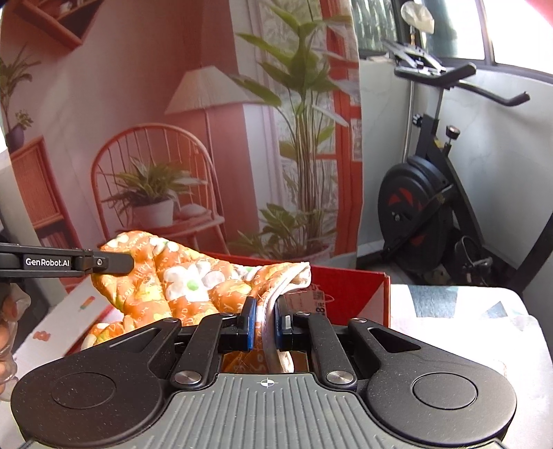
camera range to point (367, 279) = 27.7 centimetres
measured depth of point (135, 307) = 19.1 centimetres
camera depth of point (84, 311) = 44.9 centimetres
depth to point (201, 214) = 82.8 centimetres
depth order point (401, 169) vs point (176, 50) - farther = Point (401, 169)
